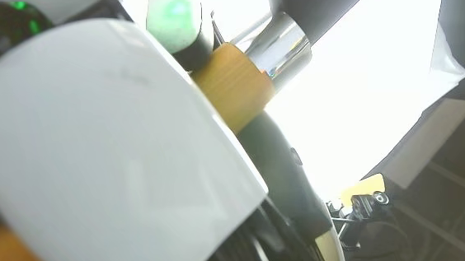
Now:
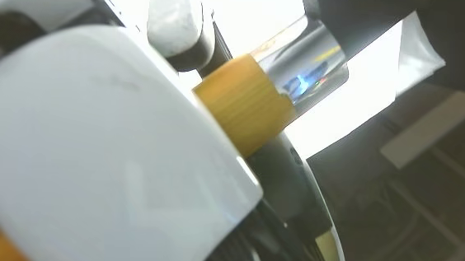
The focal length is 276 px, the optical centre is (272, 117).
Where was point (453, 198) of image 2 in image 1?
[460, 211]
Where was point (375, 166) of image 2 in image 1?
hidden
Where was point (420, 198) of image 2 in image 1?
[429, 215]
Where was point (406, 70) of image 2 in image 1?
[435, 85]
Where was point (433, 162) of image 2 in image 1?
[433, 177]
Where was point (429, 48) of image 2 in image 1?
[453, 61]
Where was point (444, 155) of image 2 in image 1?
[441, 168]
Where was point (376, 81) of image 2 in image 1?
[410, 99]
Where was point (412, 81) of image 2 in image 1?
[440, 95]
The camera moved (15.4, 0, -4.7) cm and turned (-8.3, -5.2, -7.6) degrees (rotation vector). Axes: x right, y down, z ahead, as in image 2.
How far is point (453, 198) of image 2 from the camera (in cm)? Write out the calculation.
Same point in image 1: (460, 211)
Lens distortion: too large to triangulate
Depth by eye: about 206.3 cm
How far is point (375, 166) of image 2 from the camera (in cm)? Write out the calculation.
Same point in image 1: hidden, so can't triangulate
Depth by eye: about 215.9 cm
